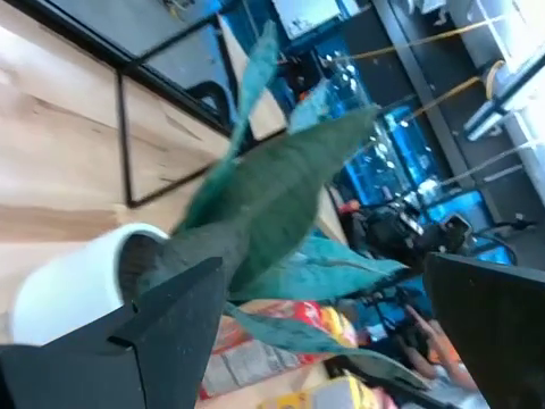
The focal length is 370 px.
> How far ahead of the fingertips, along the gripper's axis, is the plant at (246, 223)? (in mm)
77 mm ahead.
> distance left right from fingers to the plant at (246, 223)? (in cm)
Best guess: 3.2 cm left.
